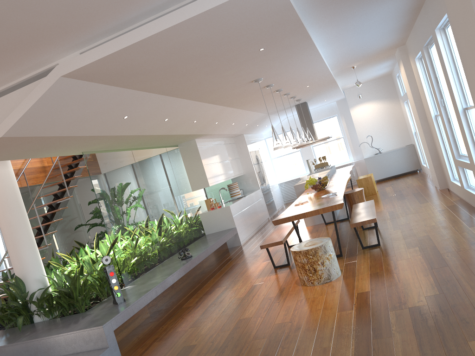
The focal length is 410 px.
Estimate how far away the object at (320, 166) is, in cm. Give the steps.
Edges: (314, 167), (328, 164)
Physical span ≈ 37.1 cm
Apparent span = √((328 - 314)² + (167 - 164)²) = 14 px
Depth = focal length × physical span / apparent span = 410 × 37.1 / 14 = 1086.5 cm
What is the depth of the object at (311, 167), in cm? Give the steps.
Edges: (308, 159), (312, 174)
Physical span ≈ 36.7 cm
Apparent span = √((312 - 308)² + (174 - 159)²) = 16 px
Depth = focal length × physical span / apparent span = 410 × 36.7 / 16 = 940.4 cm
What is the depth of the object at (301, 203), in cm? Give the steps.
Edges: (294, 205), (308, 201)
Physical span ≈ 20.6 cm
Apparent span = √((308 - 294)² + (205 - 201)²) = 15 px
Depth = focal length × physical span / apparent span = 410 × 20.6 / 15 = 563.1 cm
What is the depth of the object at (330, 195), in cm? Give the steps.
Edges: (321, 196), (336, 193)
Physical span ≈ 21.7 cm
Apparent span = √((336 - 321)² + (196 - 193)²) = 15 px
Depth = focal length × physical span / apparent span = 410 × 21.7 / 15 = 593.1 cm
